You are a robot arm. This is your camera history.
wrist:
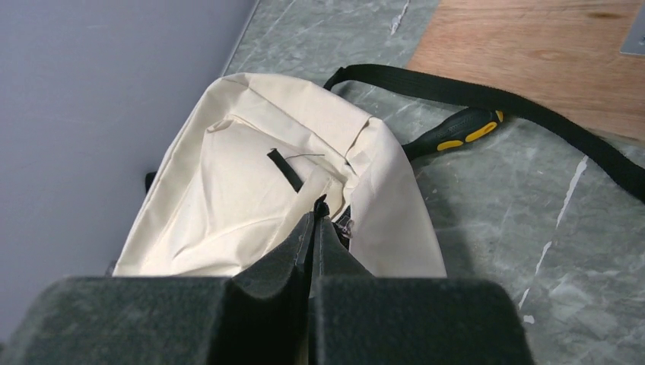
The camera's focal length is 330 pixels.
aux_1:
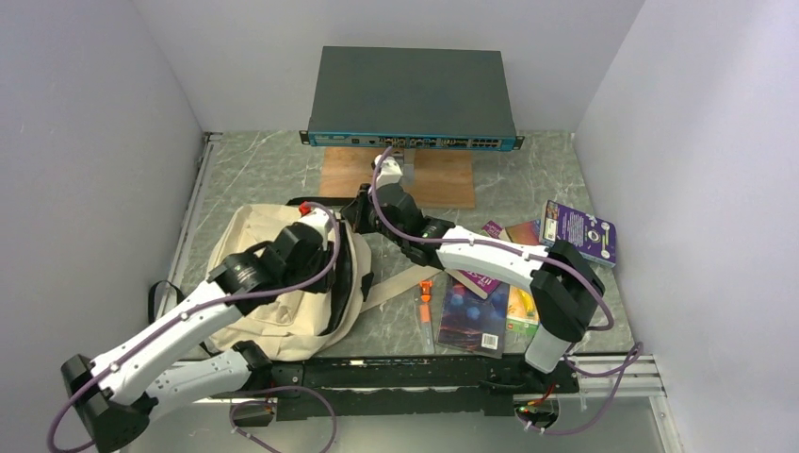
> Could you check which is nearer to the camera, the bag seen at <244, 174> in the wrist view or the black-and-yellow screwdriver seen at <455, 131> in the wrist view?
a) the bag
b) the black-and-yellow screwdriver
b)
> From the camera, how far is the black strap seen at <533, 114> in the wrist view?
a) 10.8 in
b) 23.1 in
a)
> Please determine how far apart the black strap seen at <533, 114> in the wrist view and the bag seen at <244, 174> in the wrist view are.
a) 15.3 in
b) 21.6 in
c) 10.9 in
c)
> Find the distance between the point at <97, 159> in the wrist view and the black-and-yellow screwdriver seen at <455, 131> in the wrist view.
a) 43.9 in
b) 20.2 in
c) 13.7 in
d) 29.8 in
b)
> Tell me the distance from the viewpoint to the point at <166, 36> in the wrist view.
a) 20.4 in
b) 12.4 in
a)
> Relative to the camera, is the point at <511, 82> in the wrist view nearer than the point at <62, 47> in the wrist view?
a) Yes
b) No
a)
